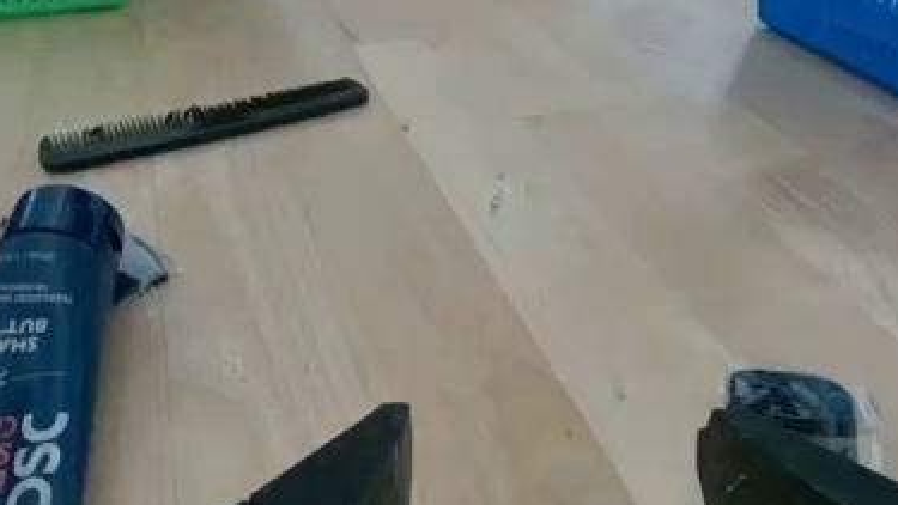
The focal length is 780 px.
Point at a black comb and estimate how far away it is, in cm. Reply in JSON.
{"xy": [142, 137], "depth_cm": 29.1}
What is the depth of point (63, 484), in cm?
16.4
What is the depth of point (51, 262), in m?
0.19
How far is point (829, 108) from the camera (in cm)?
32.3
